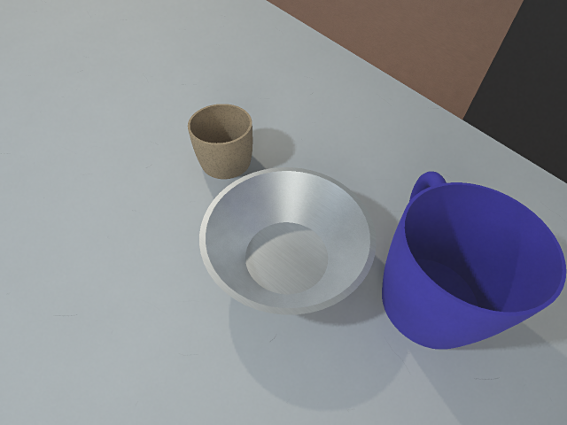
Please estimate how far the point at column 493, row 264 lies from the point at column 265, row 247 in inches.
6.3 in
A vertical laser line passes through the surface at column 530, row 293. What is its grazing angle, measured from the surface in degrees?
4 degrees
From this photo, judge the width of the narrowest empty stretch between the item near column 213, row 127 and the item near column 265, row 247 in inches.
1.3 in
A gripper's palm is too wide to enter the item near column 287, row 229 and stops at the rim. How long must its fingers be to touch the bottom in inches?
1.4 in
